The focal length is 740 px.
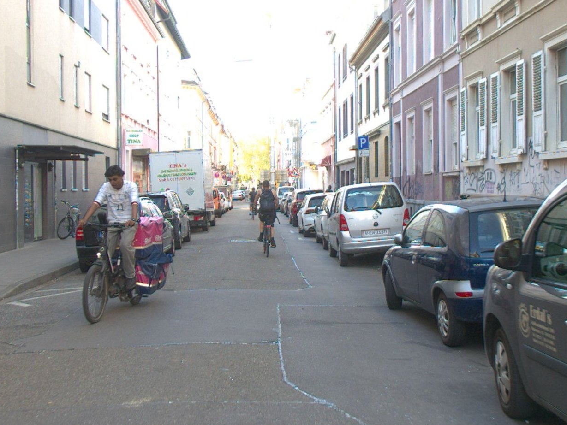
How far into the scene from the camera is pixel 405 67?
27.8m

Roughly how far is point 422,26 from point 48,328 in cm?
1889

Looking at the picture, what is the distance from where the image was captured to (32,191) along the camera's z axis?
2144 cm

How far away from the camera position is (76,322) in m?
9.40

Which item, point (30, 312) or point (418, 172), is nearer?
point (30, 312)

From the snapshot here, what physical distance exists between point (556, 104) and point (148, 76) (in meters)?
33.4

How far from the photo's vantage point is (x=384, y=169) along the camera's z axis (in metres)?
32.1

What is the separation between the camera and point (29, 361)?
702cm

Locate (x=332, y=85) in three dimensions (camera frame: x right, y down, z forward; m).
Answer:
(3.53, -8.70, 53.45)

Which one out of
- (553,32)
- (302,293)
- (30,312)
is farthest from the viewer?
(553,32)

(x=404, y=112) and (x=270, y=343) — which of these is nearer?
(x=270, y=343)

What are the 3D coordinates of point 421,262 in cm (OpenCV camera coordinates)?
(158, 55, 858)

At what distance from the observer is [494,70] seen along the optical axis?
56.5 feet

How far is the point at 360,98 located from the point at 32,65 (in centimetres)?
2217

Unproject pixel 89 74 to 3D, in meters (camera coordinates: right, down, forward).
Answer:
(-7.46, -5.05, 28.51)

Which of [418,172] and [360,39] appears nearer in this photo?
[418,172]

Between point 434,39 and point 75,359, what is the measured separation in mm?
18322

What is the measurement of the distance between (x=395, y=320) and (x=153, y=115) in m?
39.1

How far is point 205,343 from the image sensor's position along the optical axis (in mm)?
7604

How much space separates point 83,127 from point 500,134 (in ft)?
53.6

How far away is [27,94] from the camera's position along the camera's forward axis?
20636 millimetres

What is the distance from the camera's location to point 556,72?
13.9 meters

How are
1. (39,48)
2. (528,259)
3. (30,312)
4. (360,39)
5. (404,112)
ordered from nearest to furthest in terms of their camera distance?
(528,259)
(30,312)
(39,48)
(404,112)
(360,39)
